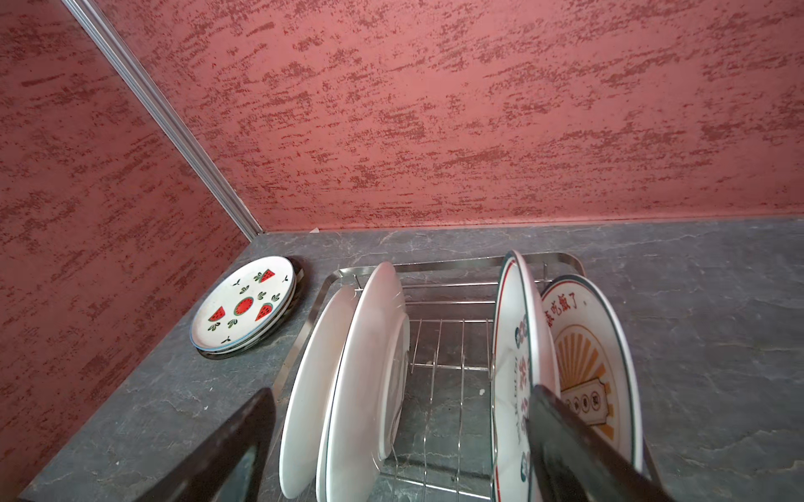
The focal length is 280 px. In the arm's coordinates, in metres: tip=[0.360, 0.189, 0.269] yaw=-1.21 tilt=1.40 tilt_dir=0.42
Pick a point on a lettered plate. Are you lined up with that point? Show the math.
Lettered plate: pixel (509, 347)
Where the gripper would land, going straight down: below the picture
Gap right in the picture: about 0.055 m
Gap up in the picture: about 0.096 m
Picture right, in the arm's axes = (cos(yaw), sin(yaw)) = (cos(-1.21), sin(-1.21)) = (0.353, -0.936)
Picture up, in the arm's axes = (-sin(yaw), cos(yaw)) = (0.936, 0.353)
Move = gap right * picture right + gap up * picture up = 0.055 * (0.353, -0.936) + 0.096 * (0.936, 0.353) = (0.109, -0.018) m
Goal = tip + move = (0.360, 0.189) + (0.109, -0.018) = (0.469, 0.171) m
Length of the move = sqrt(0.109^2 + (-0.018)^2) = 0.110 m
Lined up (within 0.02 m)? 0.110 >= 0.02, so no
